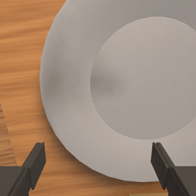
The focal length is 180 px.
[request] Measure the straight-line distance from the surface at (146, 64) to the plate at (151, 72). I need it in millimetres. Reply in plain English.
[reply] The 3D distance between the surface at (146, 64) and the plate at (151, 72) comes to 12 mm.
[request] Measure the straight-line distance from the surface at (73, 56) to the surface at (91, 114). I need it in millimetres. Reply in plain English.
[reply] The 3D distance between the surface at (73, 56) and the surface at (91, 114) comes to 74 mm.
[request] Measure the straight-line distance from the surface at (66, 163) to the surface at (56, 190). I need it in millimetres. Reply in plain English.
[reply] The 3D distance between the surface at (66, 163) and the surface at (56, 190) comes to 49 mm.
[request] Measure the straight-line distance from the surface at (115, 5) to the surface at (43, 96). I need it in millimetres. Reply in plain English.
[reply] The 3D distance between the surface at (115, 5) and the surface at (43, 96) comes to 127 mm.
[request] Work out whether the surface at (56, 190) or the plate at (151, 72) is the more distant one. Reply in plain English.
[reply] In this photo, of the surface at (56, 190) and the plate at (151, 72), the more distant one is the surface at (56, 190).
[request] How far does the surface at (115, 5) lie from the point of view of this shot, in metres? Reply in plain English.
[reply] From the lens, the surface at (115, 5) is about 0.190 m away.
